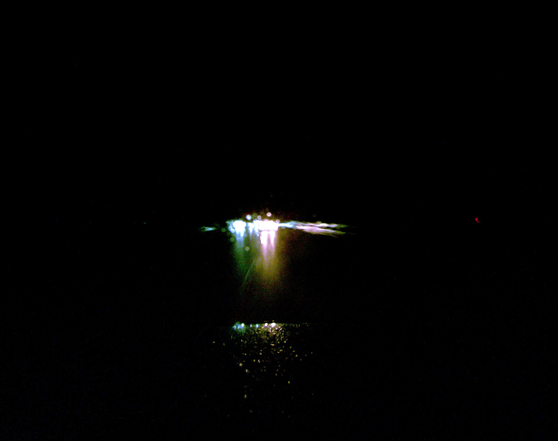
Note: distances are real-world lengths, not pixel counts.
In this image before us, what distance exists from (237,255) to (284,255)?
255cm

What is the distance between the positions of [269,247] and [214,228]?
2696 centimetres

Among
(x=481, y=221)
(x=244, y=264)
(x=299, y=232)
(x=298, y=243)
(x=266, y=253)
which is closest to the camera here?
(x=244, y=264)

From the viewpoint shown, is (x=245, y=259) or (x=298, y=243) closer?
(x=245, y=259)

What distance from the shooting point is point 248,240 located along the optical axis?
1720 centimetres

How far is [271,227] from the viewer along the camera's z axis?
33404mm

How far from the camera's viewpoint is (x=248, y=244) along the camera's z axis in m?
14.3

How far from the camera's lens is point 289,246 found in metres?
12.2

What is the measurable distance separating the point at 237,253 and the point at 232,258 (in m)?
1.51

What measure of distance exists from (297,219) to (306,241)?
2772 cm

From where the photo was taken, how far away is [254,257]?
9162mm

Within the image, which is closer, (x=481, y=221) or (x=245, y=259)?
(x=245, y=259)

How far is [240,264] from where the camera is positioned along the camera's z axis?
7.83 metres

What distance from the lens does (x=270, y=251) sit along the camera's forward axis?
1059cm

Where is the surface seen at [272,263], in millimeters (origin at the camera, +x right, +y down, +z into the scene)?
(-303, 1616, 7798)

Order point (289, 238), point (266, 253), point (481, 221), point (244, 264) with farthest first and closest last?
point (481, 221)
point (289, 238)
point (266, 253)
point (244, 264)

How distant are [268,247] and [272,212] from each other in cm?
5882

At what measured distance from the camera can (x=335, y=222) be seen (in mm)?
25005

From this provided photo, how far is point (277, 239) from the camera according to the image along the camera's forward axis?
1714 cm

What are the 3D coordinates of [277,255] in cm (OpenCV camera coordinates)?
(-14, 156, 950)

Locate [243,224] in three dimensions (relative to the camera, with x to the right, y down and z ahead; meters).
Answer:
(-10.76, 0.36, 56.91)

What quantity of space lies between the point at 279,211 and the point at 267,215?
17.1 feet

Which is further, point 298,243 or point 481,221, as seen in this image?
point 481,221
